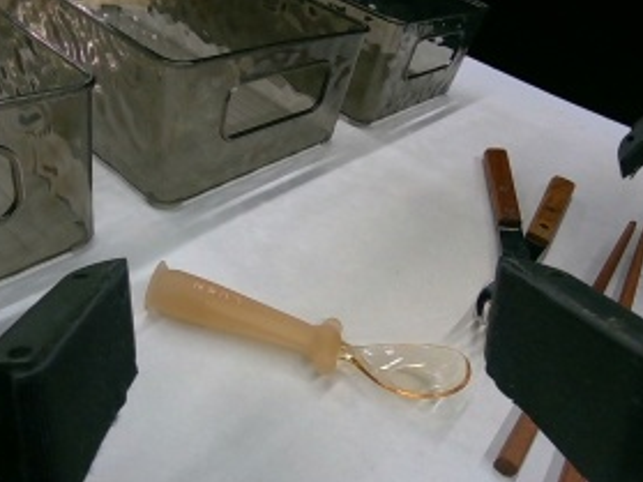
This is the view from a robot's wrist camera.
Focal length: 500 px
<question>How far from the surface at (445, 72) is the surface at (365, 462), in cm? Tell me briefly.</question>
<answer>The estimated distance from the surface at (445, 72) to the surface at (365, 462) is 35.4 cm.</answer>
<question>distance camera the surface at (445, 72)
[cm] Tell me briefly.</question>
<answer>The surface at (445, 72) has a depth from the camera of 43.6 cm.</answer>
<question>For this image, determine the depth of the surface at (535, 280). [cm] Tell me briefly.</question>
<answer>The surface at (535, 280) appears at a camera distance of 8.8 cm.</answer>
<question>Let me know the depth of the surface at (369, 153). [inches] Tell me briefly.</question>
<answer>The depth of the surface at (369, 153) is 13.7 in.</answer>
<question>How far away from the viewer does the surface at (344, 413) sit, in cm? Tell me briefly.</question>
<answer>The distance from the camera to the surface at (344, 413) is 18.5 cm.</answer>
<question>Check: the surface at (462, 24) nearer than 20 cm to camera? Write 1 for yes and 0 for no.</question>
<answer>0</answer>
